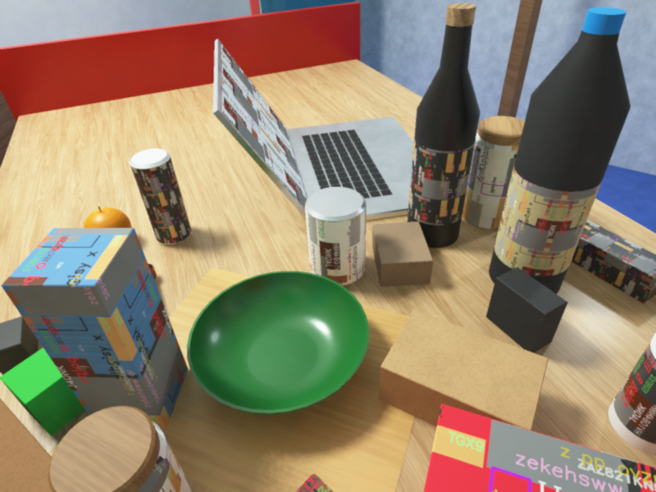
Estimate the camera's range to the bowl at (278, 342). Report lengths in m. Round it. Just the number. Answer: 0.51
Estimate the camera's range to the block at (43, 392). Report lengths in m. Round it. Just the number. Answer: 0.41
Estimate the camera's range to the box at (101, 320). Report lengths in m. Round it. Just the number. Answer: 0.34
Estimate the camera's range to the jar at (491, 170). Report lengths in m. Round it. Just the number. Answer: 0.60
Estimate the camera's range to the spot at pixel (209, 96). Report lengths in m. Round it. Just the number. Answer: 1.16
Estimate the camera's range to the spot at pixel (336, 88). Report lengths in m. Round it. Just the number. Answer: 1.17
Does the gap between the lens and the spot at pixel (529, 333) exceed 0.37 meters? Answer: yes
